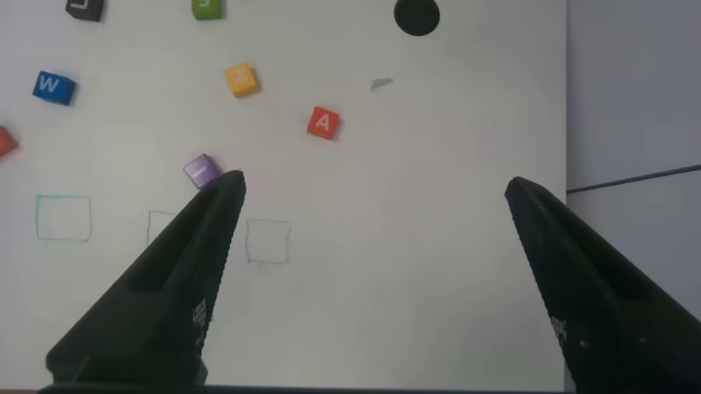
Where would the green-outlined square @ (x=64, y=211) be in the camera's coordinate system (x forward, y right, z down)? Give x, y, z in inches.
(15.6, -12.5, 0.5)
